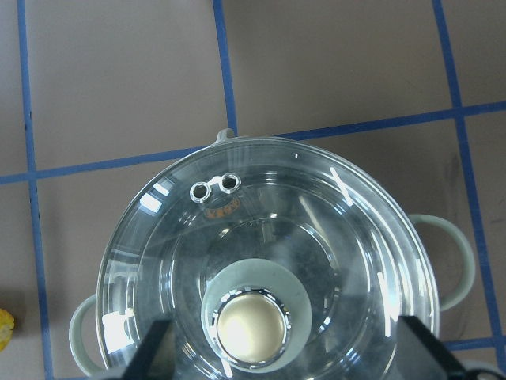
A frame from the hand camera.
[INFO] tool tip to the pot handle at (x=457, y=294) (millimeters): 165
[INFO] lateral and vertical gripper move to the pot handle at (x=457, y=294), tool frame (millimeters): right: 131 and down: 25
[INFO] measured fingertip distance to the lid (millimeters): 70
